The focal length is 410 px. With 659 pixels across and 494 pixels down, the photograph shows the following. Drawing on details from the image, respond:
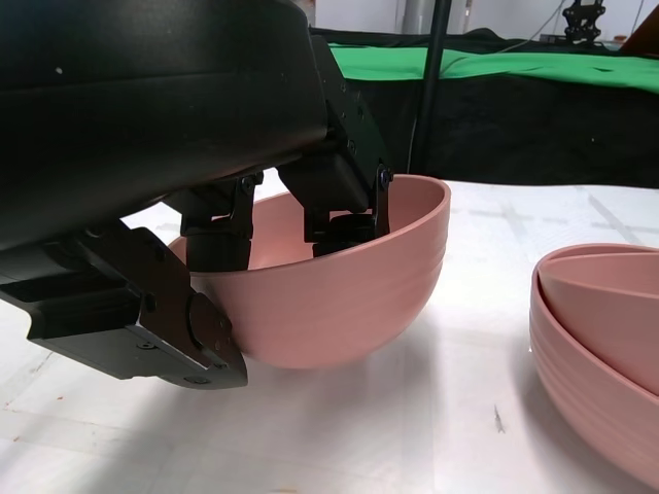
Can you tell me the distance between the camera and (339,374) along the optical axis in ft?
0.646

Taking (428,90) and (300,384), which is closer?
(300,384)

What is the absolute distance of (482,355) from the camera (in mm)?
214

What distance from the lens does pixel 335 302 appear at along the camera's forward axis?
0.399ft

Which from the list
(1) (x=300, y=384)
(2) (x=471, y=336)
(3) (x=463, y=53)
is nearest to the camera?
(1) (x=300, y=384)

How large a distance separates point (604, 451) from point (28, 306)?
175mm

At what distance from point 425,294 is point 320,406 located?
0.236ft

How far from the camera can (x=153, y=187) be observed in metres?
0.064

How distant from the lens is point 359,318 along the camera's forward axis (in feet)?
0.422

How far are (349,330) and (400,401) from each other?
74 mm

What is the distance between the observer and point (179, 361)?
9.6cm

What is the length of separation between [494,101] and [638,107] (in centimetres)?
22.6

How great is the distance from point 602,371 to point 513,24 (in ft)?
5.742

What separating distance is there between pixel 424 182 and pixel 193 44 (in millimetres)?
141

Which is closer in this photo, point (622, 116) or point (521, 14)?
point (622, 116)

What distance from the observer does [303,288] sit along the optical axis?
117mm

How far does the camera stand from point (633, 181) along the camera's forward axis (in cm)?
67.0

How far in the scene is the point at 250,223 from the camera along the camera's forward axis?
0.158 m

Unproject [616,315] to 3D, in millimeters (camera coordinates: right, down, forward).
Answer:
(83, 20, 120)

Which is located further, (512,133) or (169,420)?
(512,133)

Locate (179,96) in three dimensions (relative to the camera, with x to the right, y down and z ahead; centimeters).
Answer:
(-2.3, -2.2, 6.0)

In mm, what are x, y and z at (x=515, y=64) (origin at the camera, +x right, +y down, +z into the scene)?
(298, -303, 671)

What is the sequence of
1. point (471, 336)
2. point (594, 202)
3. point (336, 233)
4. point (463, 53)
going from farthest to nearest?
1. point (463, 53)
2. point (594, 202)
3. point (471, 336)
4. point (336, 233)
